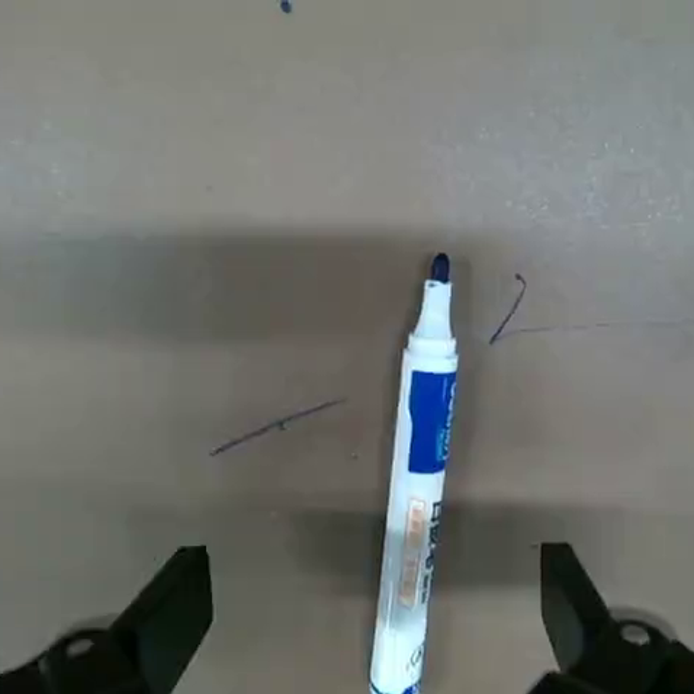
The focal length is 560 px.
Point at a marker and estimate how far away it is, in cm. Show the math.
Position in the image: (430, 356)
Opposite edges: (392, 473), (444, 479)
Apparent size = sqrt((444 - 392)^2 + (479 - 473)^2) = 52 px
Physical size ≈ 1.4 cm
Distance = focal length * physical size / apparent size = 560 * 1.4 / 52 = 15.1 cm
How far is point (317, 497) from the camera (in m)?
0.170
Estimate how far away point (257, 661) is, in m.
0.182
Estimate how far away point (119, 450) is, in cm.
16.9
